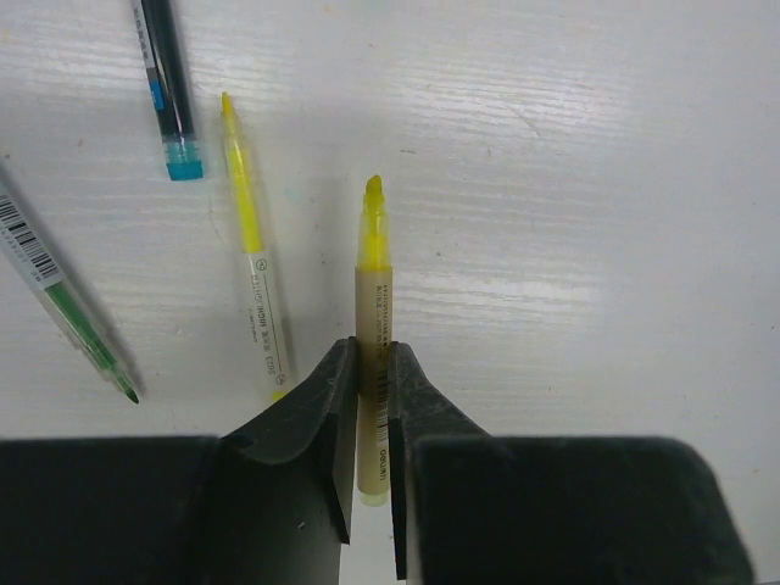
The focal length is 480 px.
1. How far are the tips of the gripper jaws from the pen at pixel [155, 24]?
Looks like 108 millimeters.
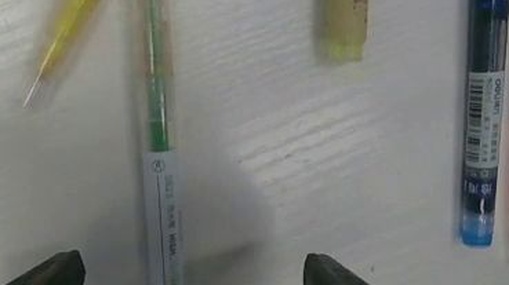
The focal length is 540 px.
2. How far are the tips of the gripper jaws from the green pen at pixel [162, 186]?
Looks like 24 millimeters.
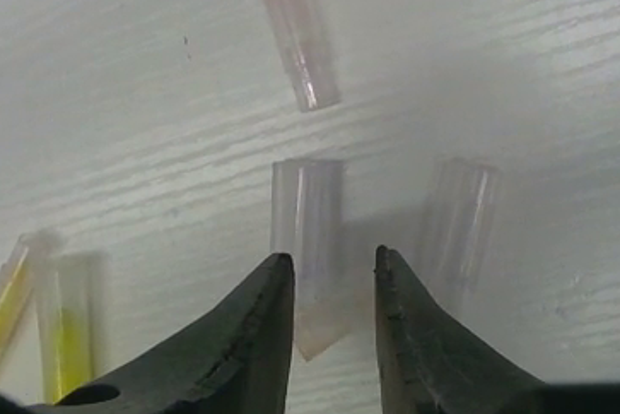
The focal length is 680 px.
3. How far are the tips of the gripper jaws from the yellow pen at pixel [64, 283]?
Looks like 83 millimeters.
